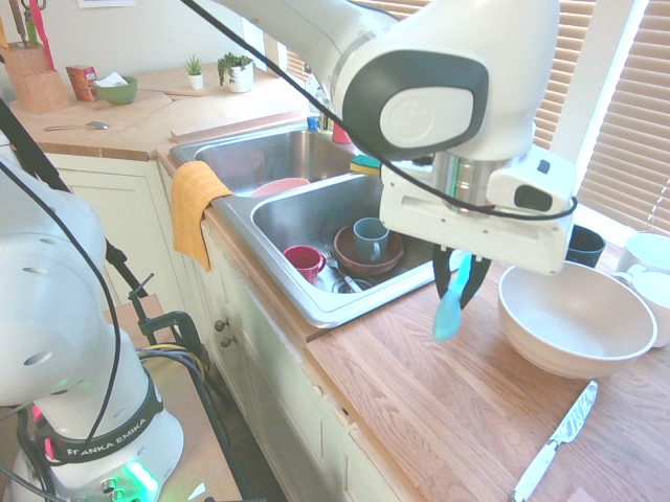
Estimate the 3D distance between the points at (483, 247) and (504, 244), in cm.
2.2
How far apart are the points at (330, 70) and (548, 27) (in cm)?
16.8
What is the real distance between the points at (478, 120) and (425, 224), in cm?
15.6
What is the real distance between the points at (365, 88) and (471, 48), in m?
0.081
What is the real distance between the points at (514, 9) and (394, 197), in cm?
21.1
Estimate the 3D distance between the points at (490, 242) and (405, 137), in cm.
17.1
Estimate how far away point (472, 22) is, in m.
0.289
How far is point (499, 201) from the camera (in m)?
0.370
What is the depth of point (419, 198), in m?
0.442
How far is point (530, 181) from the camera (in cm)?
35.6
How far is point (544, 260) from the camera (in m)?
0.401
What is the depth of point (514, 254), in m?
0.416
